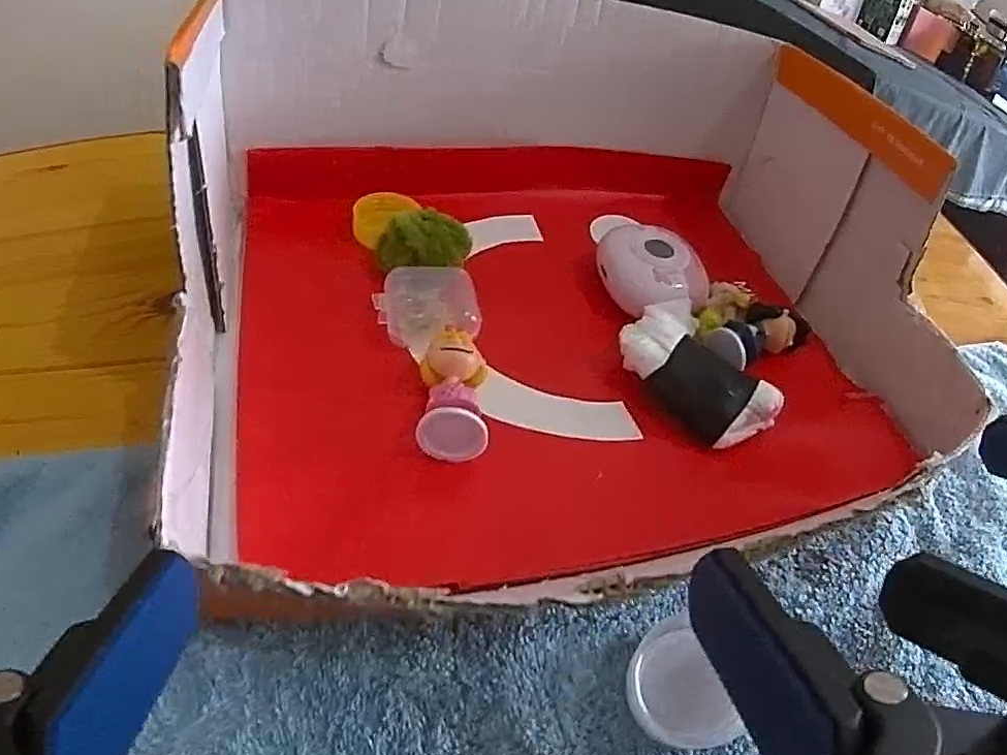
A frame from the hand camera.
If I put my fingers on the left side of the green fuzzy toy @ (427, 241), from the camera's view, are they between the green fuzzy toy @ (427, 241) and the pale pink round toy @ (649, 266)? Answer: no
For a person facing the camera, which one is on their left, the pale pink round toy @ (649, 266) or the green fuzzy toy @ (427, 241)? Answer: the pale pink round toy
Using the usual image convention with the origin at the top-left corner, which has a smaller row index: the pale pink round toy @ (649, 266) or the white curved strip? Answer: the pale pink round toy
